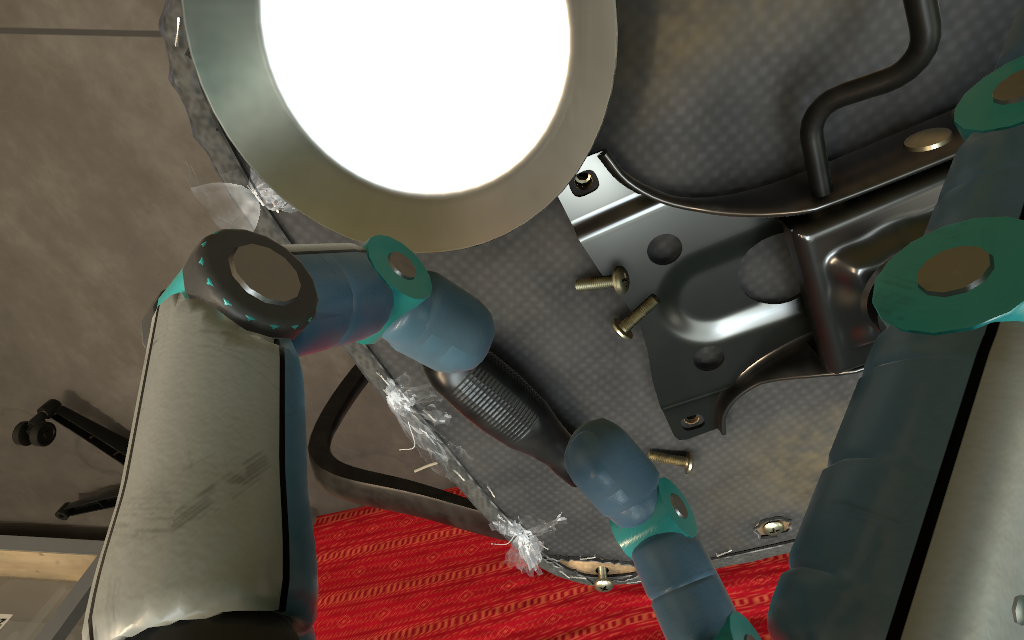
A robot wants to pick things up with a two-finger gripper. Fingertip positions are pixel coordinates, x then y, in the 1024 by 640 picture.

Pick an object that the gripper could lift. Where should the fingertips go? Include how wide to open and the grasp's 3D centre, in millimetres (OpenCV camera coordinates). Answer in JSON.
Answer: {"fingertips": [[480, 505], [560, 565]], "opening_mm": 79, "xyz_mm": [7, 143, 372]}

